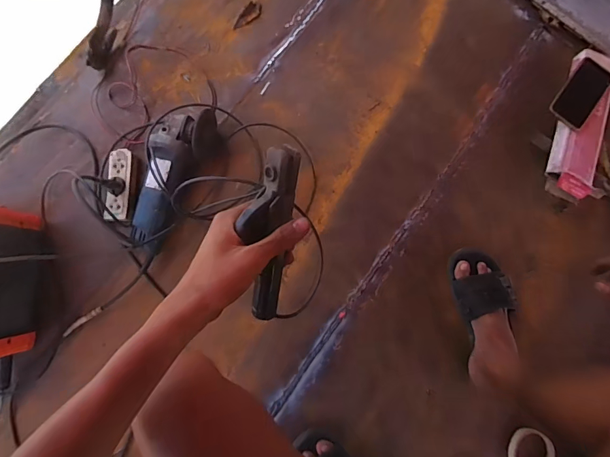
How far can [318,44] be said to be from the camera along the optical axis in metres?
0.823

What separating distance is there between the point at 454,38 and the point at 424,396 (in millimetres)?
773

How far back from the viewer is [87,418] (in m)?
0.297

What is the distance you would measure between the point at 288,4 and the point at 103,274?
26.65 inches

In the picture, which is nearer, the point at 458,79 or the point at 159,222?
the point at 159,222

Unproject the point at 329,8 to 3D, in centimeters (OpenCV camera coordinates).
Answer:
(5.5, -48.4, 82.7)

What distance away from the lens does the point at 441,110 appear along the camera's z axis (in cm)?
79.4

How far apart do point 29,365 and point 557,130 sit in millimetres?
1134

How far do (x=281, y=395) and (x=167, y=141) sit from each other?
0.524 metres

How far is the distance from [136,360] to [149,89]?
0.676 m

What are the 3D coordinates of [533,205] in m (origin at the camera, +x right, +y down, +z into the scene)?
(0.494, -0.050, 0.792)

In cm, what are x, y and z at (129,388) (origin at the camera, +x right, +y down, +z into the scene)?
(-14.2, 13.0, 31.2)

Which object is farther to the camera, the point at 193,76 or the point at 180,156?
the point at 193,76

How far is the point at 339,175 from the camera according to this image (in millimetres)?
783

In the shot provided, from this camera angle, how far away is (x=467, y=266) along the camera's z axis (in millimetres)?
742

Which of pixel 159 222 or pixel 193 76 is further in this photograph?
pixel 193 76

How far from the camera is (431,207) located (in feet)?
2.581

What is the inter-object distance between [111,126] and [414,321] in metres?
0.740

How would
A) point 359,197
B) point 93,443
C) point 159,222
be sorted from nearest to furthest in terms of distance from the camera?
point 93,443
point 159,222
point 359,197

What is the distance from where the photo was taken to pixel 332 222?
77.2 centimetres

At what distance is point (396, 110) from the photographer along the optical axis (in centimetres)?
79.6

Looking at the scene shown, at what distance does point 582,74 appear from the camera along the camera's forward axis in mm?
784

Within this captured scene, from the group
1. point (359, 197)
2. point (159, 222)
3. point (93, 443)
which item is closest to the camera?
point (93, 443)
